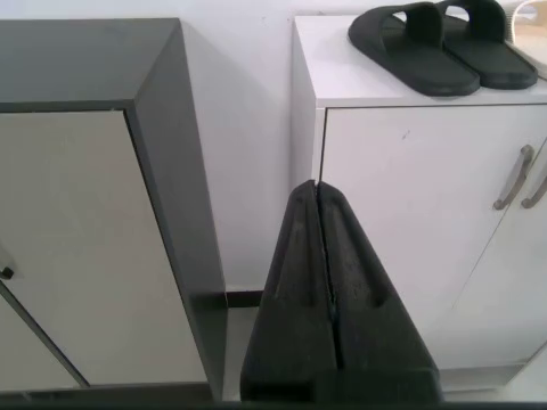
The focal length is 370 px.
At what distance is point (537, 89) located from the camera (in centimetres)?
43.1

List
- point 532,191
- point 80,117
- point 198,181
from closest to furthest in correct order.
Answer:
point 80,117 < point 532,191 < point 198,181

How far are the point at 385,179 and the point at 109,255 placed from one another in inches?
15.84

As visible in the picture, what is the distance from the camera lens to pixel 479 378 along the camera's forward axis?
37.04 inches

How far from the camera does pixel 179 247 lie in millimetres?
578

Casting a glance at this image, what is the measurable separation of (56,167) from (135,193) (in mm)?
90

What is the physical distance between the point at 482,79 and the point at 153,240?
472 millimetres

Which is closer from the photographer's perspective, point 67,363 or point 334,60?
point 334,60

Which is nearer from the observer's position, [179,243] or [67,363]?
[179,243]

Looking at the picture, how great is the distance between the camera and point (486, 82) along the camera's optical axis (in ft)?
1.426

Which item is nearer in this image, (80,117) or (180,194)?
(80,117)

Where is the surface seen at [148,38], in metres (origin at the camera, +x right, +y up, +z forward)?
(-0.175, 0.234, 0.531)

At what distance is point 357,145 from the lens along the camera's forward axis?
457 mm

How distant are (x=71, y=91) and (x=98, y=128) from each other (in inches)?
2.04

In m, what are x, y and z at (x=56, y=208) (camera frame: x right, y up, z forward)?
(-0.276, -0.005, 0.482)

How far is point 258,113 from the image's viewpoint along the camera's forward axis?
0.737 m

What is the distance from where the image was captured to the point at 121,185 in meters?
0.460

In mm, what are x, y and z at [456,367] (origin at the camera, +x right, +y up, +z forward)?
(456, -405, 900)

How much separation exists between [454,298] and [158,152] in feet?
1.915

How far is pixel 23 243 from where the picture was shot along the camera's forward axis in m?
0.519

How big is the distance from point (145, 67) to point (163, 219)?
0.192 m

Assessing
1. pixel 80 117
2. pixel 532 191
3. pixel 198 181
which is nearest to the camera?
pixel 80 117

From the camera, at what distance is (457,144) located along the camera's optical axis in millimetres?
459
